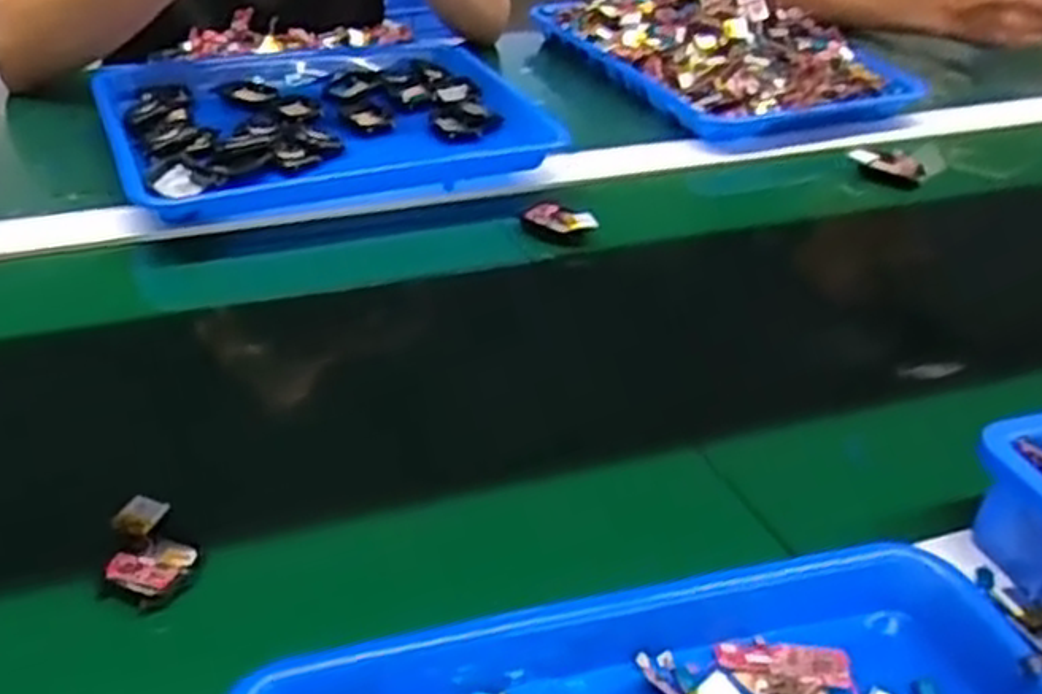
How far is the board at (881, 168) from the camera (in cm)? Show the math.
Opposite edges: (846, 154), (925, 175)
Physical size ≈ 6.8 cm
Apparent size = √((925 - 846)² + (175 - 154)²) = 82 px
Focal length ≈ 1050 px
Distance = focal length · physical size / apparent size = 1050 · 6.8 / 82 = 87.1 cm
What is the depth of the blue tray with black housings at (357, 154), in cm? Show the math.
Opposite edges: (111, 157), (564, 127)
Physical size ≈ 37.3 cm
Apparent size = √((564 - 111)² + (157 - 127)²) = 454 px
Distance = focal length · physical size / apparent size = 1050 · 37.3 / 454 = 86.3 cm
